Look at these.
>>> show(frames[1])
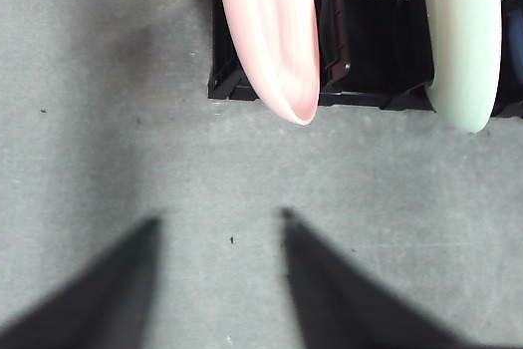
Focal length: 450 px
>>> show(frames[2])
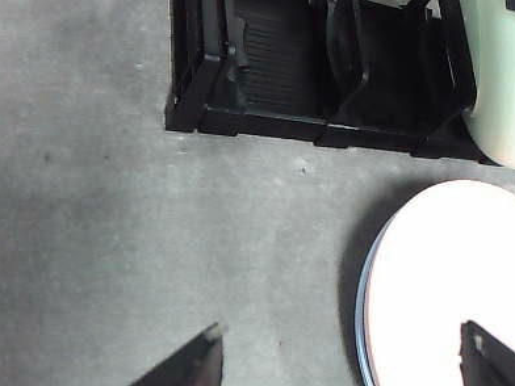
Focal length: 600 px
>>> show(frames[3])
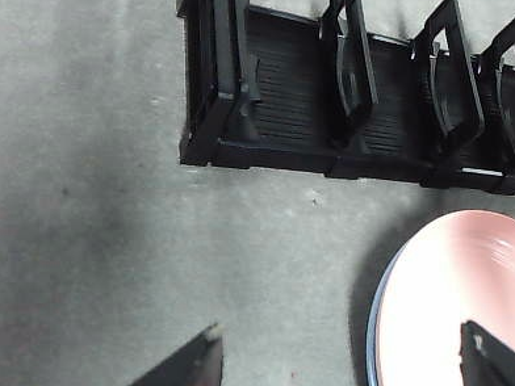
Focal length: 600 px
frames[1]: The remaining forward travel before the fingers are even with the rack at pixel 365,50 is 13.1 in.
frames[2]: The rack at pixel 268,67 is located 11.6 in from the end effector's fingertips.
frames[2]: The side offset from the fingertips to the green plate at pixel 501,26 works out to 3.1 in to the right.
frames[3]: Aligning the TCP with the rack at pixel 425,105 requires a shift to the right.
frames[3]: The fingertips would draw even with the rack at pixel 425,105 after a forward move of 13.3 in.
